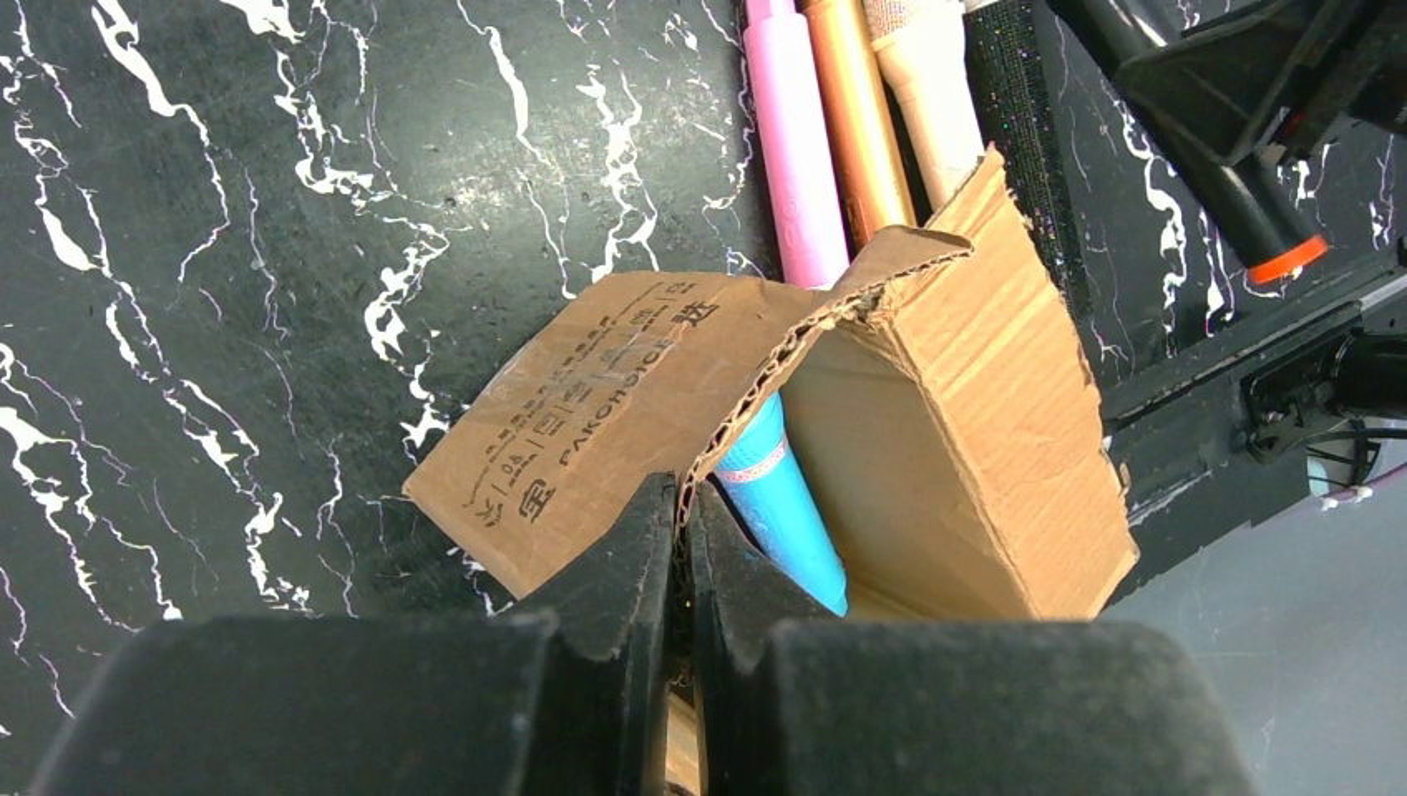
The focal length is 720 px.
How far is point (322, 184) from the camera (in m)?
0.319
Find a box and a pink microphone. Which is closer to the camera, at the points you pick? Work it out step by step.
Box: at (925, 365), depth ≈ 22.8 cm
Pink microphone: at (798, 165), depth ≈ 35.7 cm
Comparison: 22.8 < 35.7
Closer: box
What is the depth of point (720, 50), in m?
0.365
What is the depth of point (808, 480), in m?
0.346
